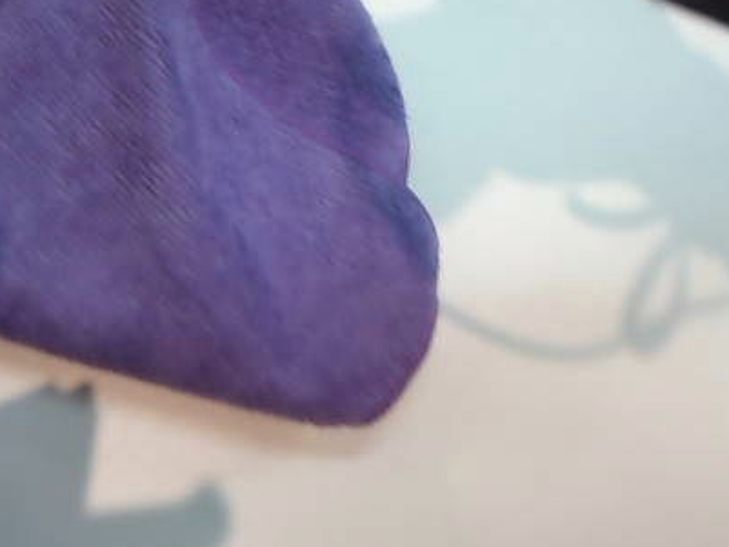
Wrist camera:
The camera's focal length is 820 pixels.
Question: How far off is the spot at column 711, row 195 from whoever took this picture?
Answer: 36.0 cm

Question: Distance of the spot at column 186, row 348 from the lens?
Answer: 23.1 cm

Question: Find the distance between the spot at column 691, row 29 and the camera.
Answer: 36.9 cm

